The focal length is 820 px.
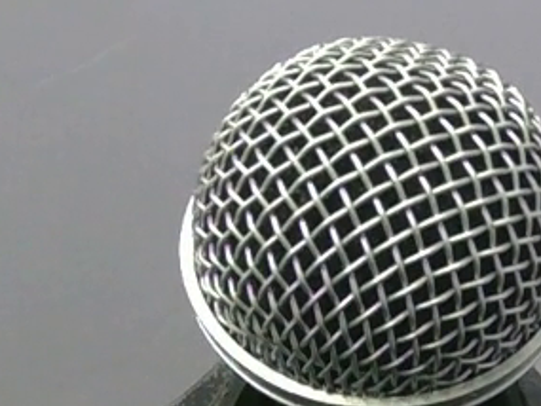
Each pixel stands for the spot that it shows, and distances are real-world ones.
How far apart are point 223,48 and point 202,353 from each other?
0.13 metres

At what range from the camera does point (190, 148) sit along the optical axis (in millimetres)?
326

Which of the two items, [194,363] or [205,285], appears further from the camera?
[194,363]

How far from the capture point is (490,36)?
0.36m

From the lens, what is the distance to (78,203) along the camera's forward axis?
31.5cm

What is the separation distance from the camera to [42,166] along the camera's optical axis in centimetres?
30.5

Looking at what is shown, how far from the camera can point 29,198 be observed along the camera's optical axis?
307mm

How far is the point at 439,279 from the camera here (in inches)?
3.59

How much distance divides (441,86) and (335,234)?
2.4cm

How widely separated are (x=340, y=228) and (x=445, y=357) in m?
0.02

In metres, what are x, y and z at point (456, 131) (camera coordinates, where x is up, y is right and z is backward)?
(0.009, 0.022, -0.097)

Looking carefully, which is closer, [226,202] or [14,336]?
[226,202]

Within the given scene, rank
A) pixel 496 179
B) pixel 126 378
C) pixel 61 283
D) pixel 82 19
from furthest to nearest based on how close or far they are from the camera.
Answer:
pixel 126 378
pixel 61 283
pixel 82 19
pixel 496 179

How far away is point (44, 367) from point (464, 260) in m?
0.27

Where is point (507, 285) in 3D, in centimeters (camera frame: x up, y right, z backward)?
(-1.0, 2.8, -9.4)

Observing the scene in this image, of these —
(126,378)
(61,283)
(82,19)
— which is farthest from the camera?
(126,378)

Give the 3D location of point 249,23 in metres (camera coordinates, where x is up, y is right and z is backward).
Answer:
(0.066, -0.006, -0.315)

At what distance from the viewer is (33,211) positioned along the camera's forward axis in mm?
310

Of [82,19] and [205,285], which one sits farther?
[82,19]

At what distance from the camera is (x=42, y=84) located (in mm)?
294

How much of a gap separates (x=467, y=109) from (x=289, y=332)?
3.5cm

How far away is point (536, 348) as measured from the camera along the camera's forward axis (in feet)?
0.32
